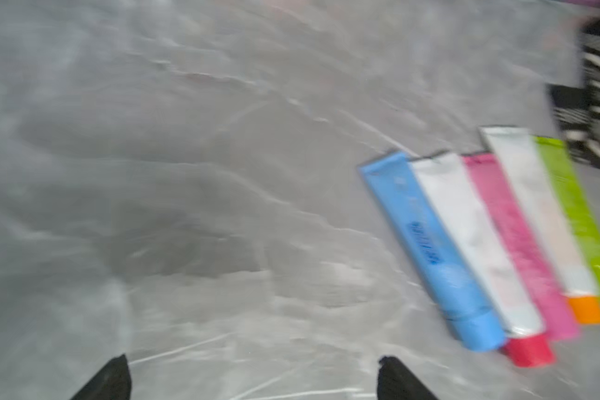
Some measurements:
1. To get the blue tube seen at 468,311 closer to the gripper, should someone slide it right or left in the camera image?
Left.
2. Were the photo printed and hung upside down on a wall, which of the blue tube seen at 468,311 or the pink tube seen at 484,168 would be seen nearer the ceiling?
The blue tube.
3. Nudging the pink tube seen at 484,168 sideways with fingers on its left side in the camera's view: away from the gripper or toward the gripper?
Away from the gripper.
